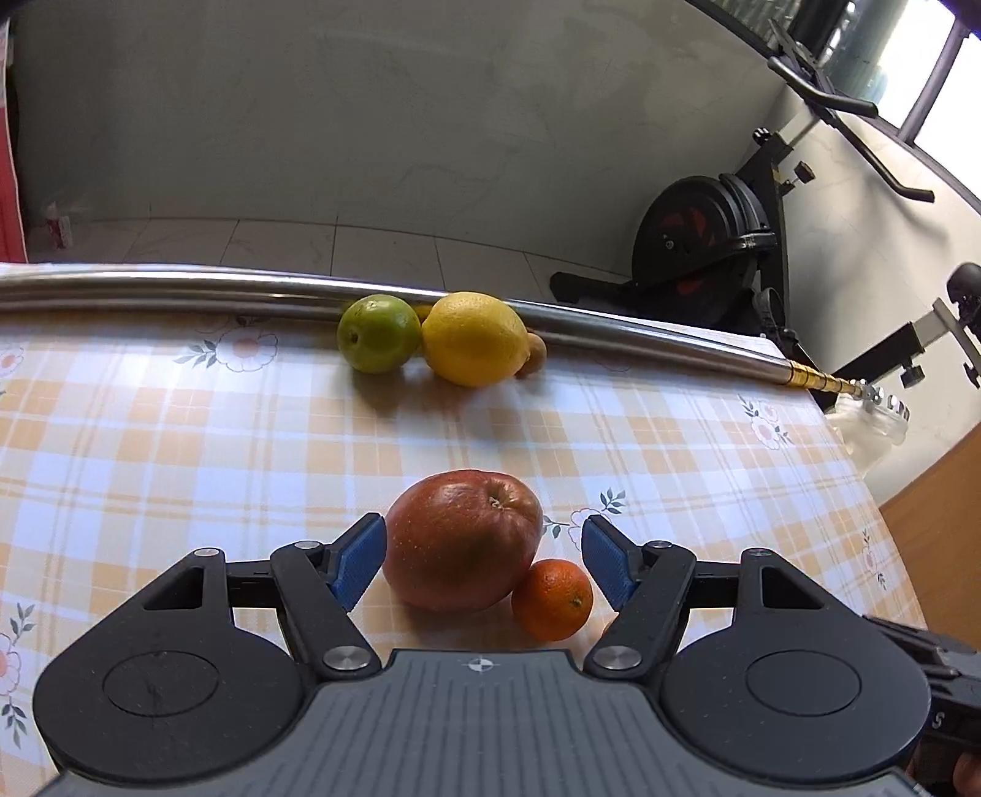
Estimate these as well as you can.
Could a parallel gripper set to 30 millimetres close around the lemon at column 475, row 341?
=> No.
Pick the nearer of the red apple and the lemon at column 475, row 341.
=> The red apple.
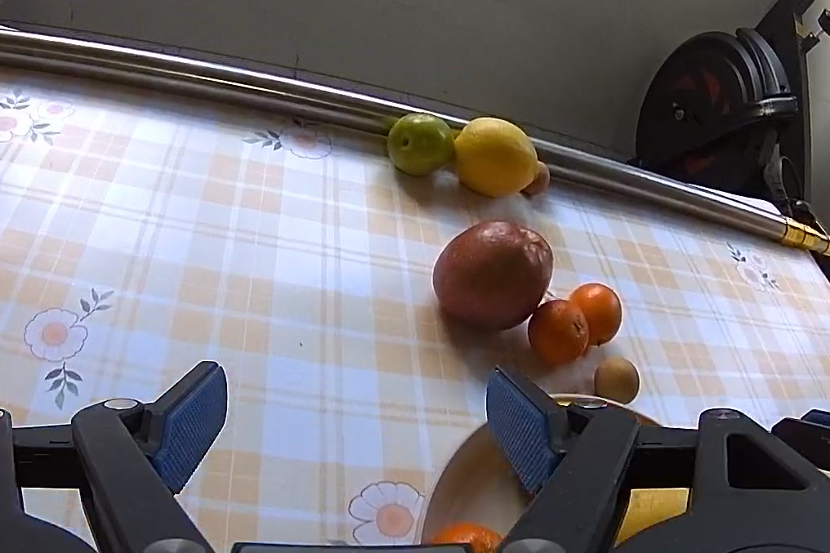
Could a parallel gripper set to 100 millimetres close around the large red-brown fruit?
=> Yes.
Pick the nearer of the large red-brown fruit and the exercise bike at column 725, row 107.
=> The large red-brown fruit.
